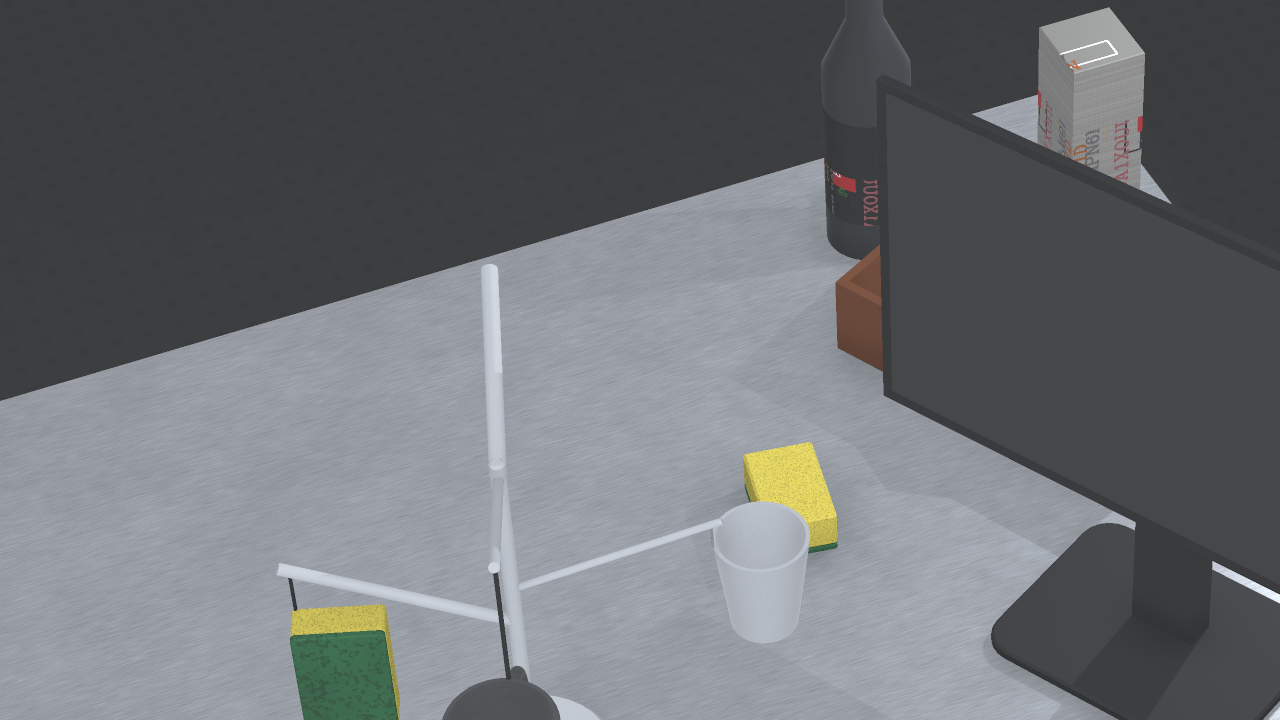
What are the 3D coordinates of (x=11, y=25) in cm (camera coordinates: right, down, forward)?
(-82.0, -43.6, 496.8)

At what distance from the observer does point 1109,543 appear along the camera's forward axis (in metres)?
3.040

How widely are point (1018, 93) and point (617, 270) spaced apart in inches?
59.62

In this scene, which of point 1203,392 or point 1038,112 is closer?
point 1203,392

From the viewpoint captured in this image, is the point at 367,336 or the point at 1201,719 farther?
the point at 367,336

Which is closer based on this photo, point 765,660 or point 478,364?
point 765,660

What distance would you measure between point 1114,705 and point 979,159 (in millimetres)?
450

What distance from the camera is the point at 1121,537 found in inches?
119.85

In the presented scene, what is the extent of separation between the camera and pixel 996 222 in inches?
110.21

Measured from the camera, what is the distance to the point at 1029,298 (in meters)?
2.825

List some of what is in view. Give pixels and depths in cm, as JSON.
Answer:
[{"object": "sponge", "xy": [794, 489], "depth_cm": 306.6}, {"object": "cup", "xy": [762, 568], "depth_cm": 282.6}]

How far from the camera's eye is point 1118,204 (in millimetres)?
2699

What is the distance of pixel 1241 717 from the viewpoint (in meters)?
2.898

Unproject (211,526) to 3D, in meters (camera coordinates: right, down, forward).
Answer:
(-0.352, 0.137, 3.130)

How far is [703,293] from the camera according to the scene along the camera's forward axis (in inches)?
130.01

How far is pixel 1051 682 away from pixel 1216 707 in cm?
12.9

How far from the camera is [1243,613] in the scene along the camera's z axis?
2.976m

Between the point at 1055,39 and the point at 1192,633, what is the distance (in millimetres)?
570
